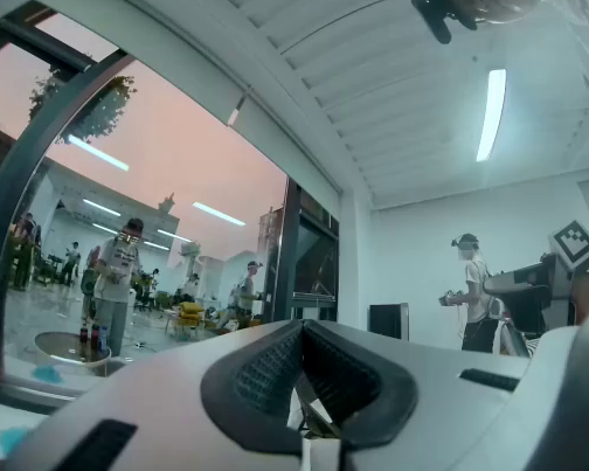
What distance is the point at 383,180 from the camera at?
It's roughly 2.68m from the lens.
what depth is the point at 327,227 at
I'd say 2.16m.
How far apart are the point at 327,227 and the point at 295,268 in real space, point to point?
About 0.86m, straight-line.
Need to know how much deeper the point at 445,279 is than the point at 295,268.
Close to 0.68m.
